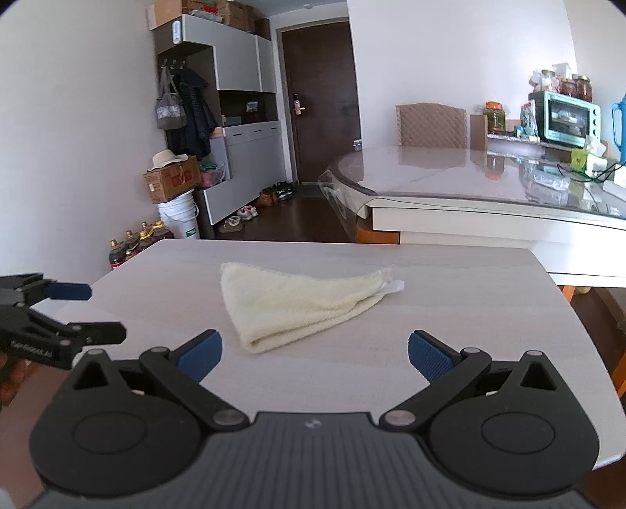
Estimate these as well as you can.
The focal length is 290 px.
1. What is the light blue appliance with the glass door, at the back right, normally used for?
It looks like a countertop oven, which is used for heating or baking food.
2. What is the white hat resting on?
A brown cardboard box
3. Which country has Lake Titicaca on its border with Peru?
Bolivia shares Lake Titicaca with Peru.
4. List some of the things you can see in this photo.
Cream cloth, tables, chair, door, cabinet, shoes, hat, cardboard boxes, jars, hanging bag
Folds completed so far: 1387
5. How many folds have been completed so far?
So far, 1387 folds have been completed.
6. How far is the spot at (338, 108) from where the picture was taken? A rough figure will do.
307 centimetres
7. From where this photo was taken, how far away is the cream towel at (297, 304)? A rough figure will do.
33 centimetres
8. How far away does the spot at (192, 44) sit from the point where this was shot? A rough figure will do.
171 centimetres
